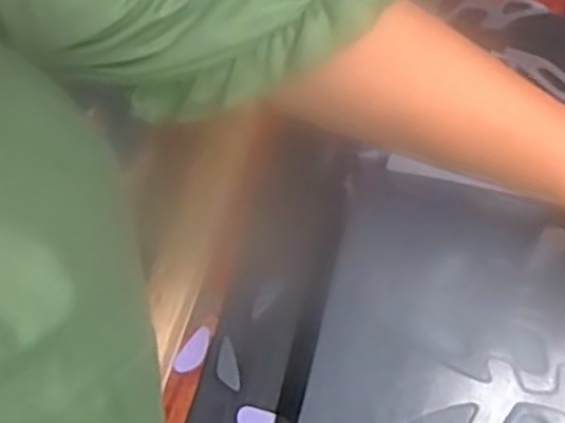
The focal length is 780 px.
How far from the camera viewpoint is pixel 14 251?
283 millimetres

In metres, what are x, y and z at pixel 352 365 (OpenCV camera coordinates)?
(0.039, 0.087, 0.443)

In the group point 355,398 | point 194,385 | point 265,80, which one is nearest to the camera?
point 265,80

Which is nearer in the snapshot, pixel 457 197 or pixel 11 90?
pixel 11 90

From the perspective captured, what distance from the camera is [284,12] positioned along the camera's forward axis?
32.8 cm

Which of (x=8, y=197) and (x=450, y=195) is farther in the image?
(x=450, y=195)

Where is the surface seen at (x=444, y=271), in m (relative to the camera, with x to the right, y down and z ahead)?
(0.095, 0.035, 0.461)

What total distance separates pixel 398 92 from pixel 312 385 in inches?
7.05

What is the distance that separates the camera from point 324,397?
0.44m

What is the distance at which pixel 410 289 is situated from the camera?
45.7cm

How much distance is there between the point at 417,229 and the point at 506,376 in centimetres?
9.9

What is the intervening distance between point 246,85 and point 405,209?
0.17m

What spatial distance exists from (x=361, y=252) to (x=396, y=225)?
28 millimetres

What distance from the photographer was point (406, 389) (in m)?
0.43

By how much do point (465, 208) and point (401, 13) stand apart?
176 mm

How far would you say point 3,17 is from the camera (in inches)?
11.46

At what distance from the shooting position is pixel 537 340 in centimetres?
44.1

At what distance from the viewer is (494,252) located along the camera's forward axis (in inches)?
18.38

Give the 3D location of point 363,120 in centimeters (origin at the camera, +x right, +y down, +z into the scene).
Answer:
(3.9, -4.4, 37.6)

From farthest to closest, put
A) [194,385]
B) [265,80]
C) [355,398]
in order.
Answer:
[194,385] > [355,398] > [265,80]

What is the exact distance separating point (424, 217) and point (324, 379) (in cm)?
11.6

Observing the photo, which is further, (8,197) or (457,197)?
(457,197)

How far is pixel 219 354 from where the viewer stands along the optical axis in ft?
1.62
